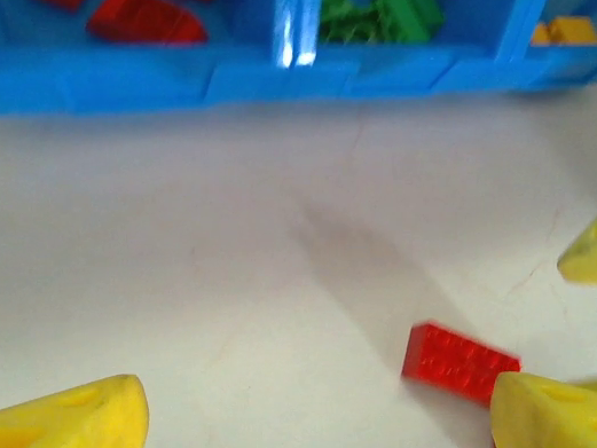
How far is the small block located at [568, 30] from the tool's pointing line, up or down, in the wrist camera image?
A. 61 millimeters down
B. 61 millimeters up
B
Compute the depth of the small block located at [568, 30] in camera coordinates.
A. 365 millimeters
B. 962 millimeters
C. 593 millimeters
A
How much do the fingers need to go left or right to get in line with the small block located at [568, 30]?
A. 207 millimeters to the left
B. 207 millimeters to the right
B
